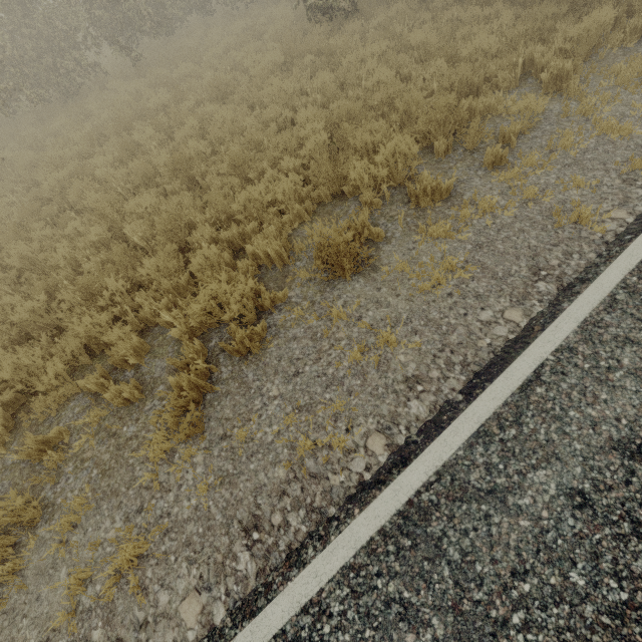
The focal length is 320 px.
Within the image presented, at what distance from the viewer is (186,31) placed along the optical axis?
15.9m

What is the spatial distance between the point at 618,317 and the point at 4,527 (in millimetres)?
6456

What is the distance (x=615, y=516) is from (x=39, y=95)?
19.5 meters

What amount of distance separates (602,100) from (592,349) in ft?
16.3

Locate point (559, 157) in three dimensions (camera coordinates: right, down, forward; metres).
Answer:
(3.47, -2.38, 4.68)

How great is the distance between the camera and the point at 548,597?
6.61 ft

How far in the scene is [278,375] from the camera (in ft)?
12.0

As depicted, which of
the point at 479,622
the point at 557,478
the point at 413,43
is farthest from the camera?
the point at 413,43

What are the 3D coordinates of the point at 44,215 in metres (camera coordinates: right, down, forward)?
(-6.39, -2.45, 7.42)

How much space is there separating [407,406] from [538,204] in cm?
334

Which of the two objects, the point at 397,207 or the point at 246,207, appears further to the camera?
the point at 246,207

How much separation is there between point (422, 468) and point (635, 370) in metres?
1.94

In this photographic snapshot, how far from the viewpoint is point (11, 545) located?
323cm

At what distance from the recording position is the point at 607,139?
4.66 m

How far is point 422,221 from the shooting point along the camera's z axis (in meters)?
4.57

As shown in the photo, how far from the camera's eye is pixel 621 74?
527 centimetres

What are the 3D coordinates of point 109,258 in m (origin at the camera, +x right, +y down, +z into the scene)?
(-3.73, -1.11, 5.67)

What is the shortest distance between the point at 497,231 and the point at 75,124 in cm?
1296

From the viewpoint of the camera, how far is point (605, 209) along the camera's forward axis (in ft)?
12.9

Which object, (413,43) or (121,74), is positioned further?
(121,74)

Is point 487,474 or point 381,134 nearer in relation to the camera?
point 487,474

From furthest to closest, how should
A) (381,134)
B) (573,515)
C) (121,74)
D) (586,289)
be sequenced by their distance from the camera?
(121,74), (381,134), (586,289), (573,515)

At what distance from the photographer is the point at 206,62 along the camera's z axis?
10.9 metres
